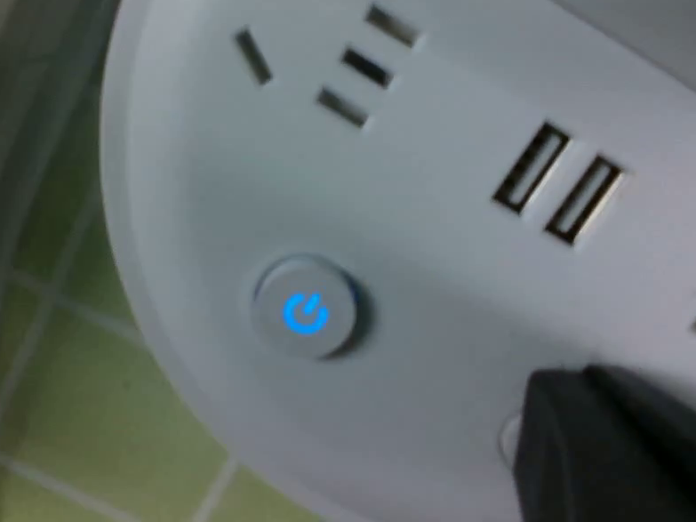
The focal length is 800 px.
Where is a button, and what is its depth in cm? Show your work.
Position in the image: (302, 296)
Opposite edges: (259, 283), (352, 330)
Apparent size = √((352 − 259)² + (330 − 283)²) = 104 px
Actual size ≈ 1.5 cm
Distance from the camera = focal length × actual size ÷ apparent size = 800 × 1.5 ÷ 104 = 11.5 cm
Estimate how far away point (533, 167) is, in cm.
11.4
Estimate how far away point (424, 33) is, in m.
0.11
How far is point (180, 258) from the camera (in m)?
0.12
